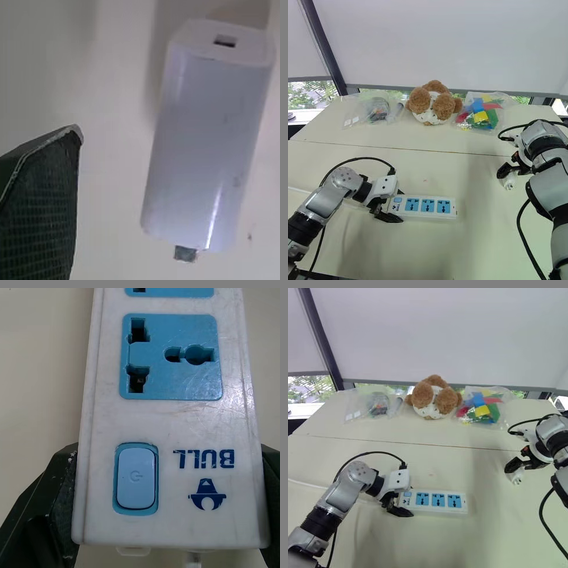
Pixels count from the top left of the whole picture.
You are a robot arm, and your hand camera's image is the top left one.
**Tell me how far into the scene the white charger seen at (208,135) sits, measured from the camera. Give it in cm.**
9.7 cm from the camera.

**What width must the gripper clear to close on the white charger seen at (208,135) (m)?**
I'd say 0.022 m.

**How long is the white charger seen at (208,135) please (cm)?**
I make the white charger seen at (208,135) about 5.2 cm.

